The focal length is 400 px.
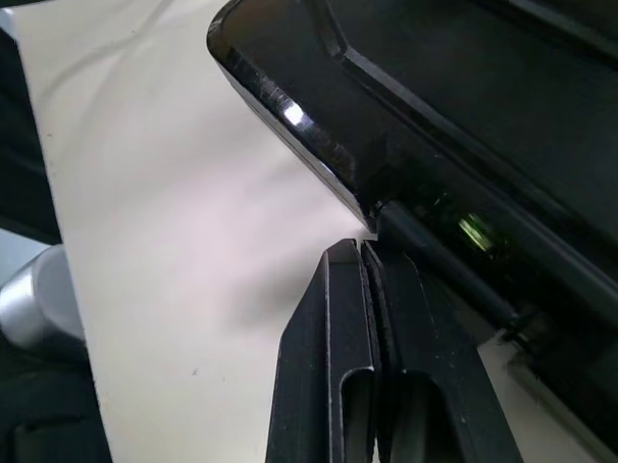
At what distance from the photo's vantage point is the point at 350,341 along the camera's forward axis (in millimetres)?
62

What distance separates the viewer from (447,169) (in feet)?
0.24

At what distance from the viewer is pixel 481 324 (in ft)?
0.24

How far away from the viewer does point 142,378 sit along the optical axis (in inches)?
4.62

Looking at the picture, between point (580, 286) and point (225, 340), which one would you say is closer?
point (580, 286)

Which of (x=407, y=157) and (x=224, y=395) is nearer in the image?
(x=407, y=157)

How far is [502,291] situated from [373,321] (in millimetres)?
24

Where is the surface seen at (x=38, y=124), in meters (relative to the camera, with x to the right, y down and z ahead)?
(-0.121, -0.048, 0.176)

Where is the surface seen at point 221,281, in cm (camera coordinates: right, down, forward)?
(-2.6, 1.5, 12.1)

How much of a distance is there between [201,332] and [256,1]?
91 millimetres

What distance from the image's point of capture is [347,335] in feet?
0.21

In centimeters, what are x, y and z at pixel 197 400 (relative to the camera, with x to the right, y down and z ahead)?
(-3.1, 4.7, 11.1)

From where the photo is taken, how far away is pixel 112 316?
5.03 inches

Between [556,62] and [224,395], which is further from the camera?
[224,395]

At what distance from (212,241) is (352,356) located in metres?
0.08

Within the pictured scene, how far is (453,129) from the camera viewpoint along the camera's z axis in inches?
2.97

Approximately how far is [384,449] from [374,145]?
0.05m

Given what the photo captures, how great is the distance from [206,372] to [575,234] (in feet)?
0.31

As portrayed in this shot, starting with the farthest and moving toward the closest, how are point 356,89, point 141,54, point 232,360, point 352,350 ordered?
point 141,54 → point 232,360 → point 356,89 → point 352,350

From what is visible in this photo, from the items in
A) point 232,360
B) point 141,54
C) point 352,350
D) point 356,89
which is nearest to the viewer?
point 352,350

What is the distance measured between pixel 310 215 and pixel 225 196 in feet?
0.10

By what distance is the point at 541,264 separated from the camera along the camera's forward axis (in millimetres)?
67

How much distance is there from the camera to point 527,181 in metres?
0.07
